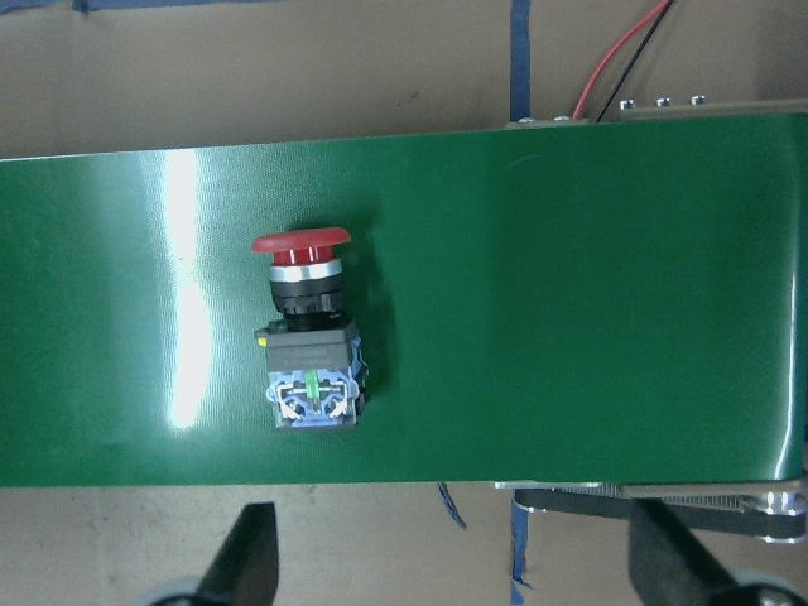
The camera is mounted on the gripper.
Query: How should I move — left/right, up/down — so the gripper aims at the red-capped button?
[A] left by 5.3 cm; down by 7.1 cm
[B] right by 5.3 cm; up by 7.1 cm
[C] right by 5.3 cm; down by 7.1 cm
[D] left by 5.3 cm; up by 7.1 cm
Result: D
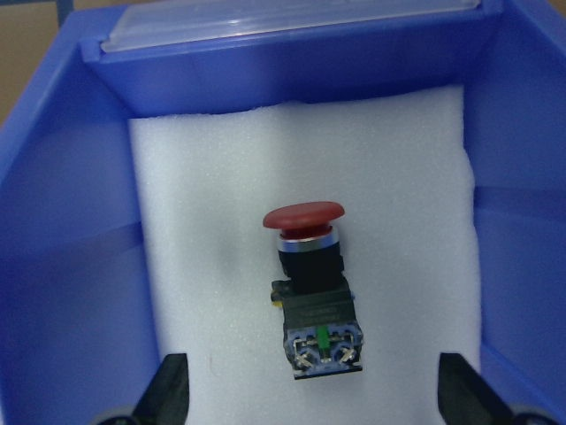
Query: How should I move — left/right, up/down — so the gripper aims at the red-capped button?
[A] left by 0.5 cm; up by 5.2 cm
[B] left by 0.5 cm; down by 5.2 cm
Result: A
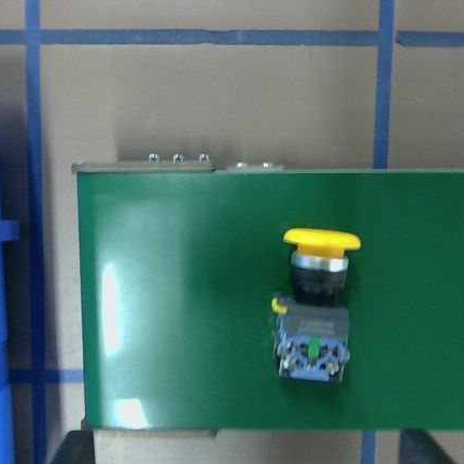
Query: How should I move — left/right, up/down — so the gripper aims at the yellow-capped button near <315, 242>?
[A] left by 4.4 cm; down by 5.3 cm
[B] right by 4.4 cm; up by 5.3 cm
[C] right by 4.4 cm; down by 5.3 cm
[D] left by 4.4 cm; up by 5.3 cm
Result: B
